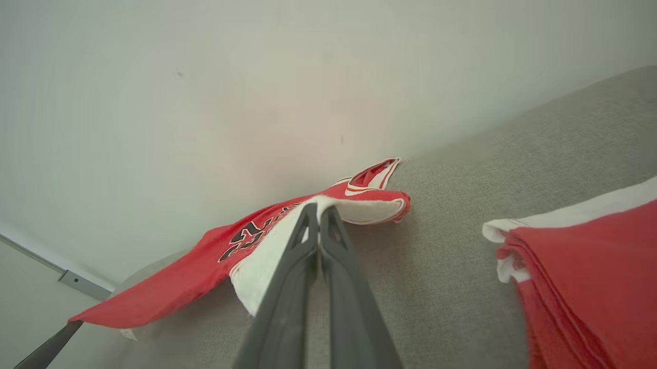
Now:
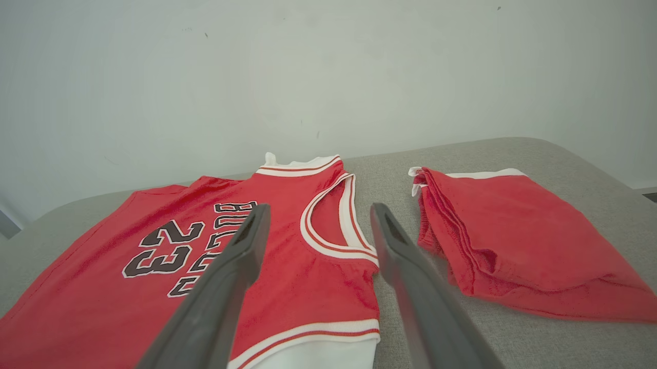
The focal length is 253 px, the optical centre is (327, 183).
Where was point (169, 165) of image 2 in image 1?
[204, 212]
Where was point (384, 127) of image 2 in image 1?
[427, 106]
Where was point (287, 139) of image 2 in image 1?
[309, 155]
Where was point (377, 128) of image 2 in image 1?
[416, 110]
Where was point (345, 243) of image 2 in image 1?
out of view
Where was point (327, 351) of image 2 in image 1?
out of view
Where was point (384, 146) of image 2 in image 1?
[433, 129]
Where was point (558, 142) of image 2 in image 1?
out of view
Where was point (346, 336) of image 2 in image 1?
out of view
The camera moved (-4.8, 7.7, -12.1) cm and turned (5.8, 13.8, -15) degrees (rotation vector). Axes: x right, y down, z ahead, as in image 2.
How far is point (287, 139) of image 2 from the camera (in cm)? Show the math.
In image 1: (309, 155)
Lens distortion: small
With the camera's turn undone = (309, 155) rotated by (-5.8, -13.8, 15) degrees = (251, 168)
Parallax in x = 251 - 287 = -36 px
Pixels from centre = 251 - 327 = -76 px
Depth = (focal length * move right - pixels from centre * move ahead) / parallax = (253 * (-4.8) - (-76) * (-12.1)) / (-36) = (-1214.4 - 919.6) / (-36) = -2134 / (-36) = 59.3 cm
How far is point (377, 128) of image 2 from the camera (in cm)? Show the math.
In image 1: (416, 110)
Lens distortion: small
With the camera's turn undone = (416, 110) rotated by (-5.8, -13.8, 15) degrees = (362, 156)
Parallax in y = 156 - 128 = 28 px
Pixels from centre = 156 - 183 = -27 px
Depth = (focal length * move down - pixels from centre * move ahead) / parallax = (253 * 7.7 - (-27) * (-12.1)) / 28 = (1948.1 - 326.7) / 28 = 1621.4 / 28 = 57.9 cm
